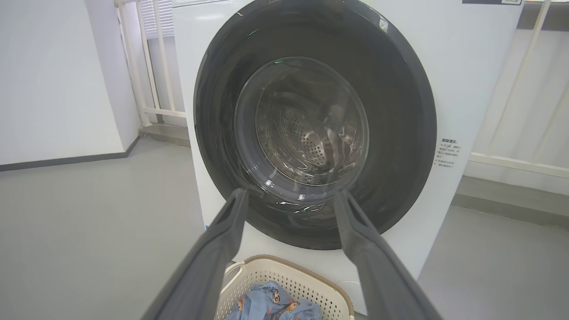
[request] Length of the straight line joining the surface at [100, 192] and the surface at [270, 18] (centimeters)? Answer in JSON.
[reply] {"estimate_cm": 126.1}
[request] How much depth separates the surface at [271, 101] from the white wall at [49, 80] (centimeters)? Answer in JSON.
[reply] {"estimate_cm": 74.9}
[request] Which is at less depth: the surface at [300, 139] or the surface at [270, 18]? Answer in JSON.
[reply] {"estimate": "surface at [270, 18]"}
